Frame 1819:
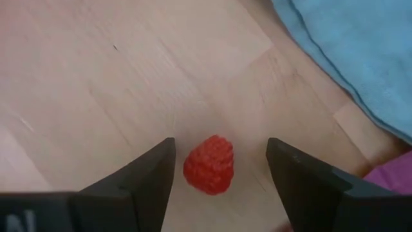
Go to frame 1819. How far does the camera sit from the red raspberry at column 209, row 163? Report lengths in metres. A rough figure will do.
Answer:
0.09 meters
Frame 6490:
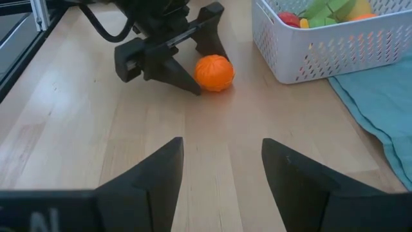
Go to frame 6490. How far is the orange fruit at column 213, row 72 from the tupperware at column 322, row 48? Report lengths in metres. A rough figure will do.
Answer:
0.12 meters
